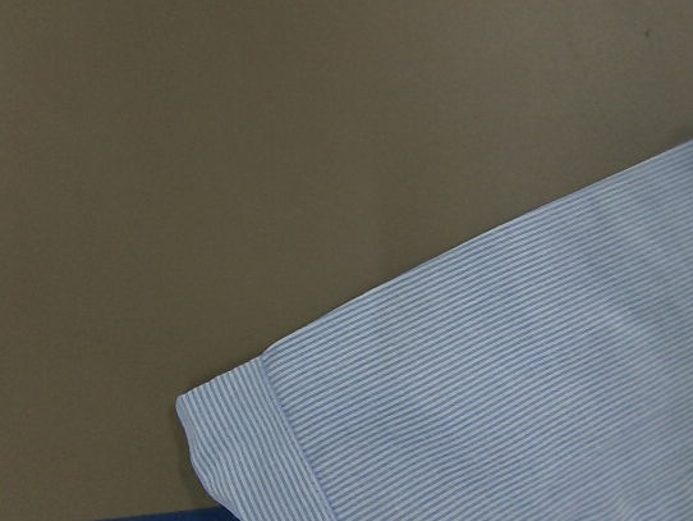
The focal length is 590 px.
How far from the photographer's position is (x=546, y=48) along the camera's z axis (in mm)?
296

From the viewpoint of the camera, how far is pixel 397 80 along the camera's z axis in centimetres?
28.2

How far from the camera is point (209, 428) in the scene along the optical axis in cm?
23.9

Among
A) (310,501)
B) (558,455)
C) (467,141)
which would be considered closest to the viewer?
(310,501)

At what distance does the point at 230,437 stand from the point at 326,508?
0.05m

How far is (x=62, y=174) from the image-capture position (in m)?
0.25

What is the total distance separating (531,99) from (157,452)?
0.767 ft

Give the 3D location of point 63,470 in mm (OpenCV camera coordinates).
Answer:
(-114, 85, 236)

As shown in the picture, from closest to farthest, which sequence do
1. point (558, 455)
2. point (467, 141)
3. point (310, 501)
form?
point (310, 501)
point (558, 455)
point (467, 141)

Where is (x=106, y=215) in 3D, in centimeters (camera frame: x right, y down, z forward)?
(-10.3, -1.9, 25.4)

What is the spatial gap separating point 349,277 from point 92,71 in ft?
0.48

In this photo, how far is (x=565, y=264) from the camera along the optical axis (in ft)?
0.92

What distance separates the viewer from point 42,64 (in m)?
0.26

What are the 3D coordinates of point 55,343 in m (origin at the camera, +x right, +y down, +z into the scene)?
(-0.120, 0.034, 0.243)

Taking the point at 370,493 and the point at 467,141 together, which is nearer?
the point at 370,493

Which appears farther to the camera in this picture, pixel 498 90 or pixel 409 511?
pixel 498 90

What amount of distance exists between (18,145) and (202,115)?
0.08 metres

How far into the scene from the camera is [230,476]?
0.771 feet

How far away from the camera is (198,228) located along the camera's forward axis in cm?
25.8

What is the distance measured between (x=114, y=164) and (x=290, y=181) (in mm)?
76

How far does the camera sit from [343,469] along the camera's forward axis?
0.799ft

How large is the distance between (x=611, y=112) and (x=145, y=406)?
257mm

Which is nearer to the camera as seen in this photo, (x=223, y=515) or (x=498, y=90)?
(x=223, y=515)
